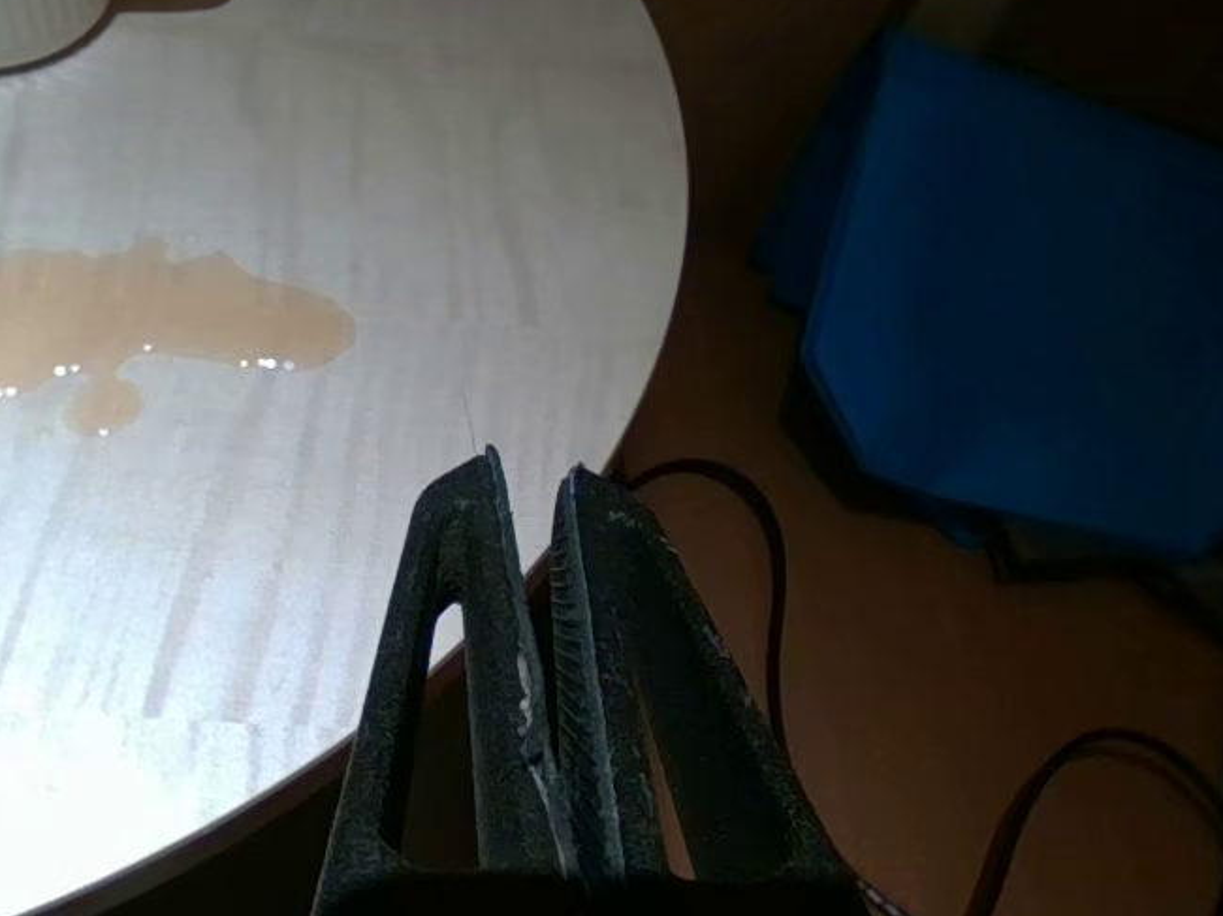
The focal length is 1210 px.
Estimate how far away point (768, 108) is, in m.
0.802
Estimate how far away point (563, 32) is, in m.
0.429
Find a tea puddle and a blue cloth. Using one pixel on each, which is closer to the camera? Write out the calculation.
Tea puddle: pixel (31, 324), depth ≈ 34.7 cm
Blue cloth: pixel (1050, 273), depth ≈ 64.7 cm
Depths: 34.7 < 64.7
Answer: tea puddle
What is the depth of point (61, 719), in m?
0.285
